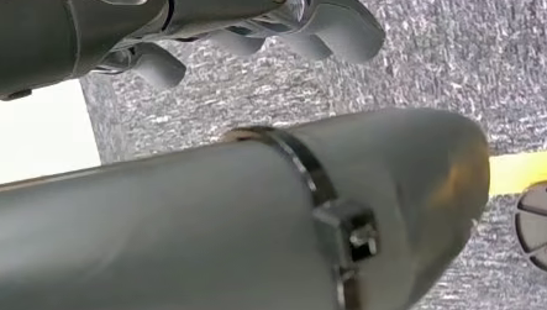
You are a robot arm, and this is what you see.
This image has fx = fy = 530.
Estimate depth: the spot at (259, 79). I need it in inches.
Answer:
30.1 inches
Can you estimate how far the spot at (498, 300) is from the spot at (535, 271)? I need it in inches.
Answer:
2.3 inches
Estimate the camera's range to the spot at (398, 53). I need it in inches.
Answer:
24.9 inches
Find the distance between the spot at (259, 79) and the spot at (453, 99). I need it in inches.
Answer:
10.9 inches
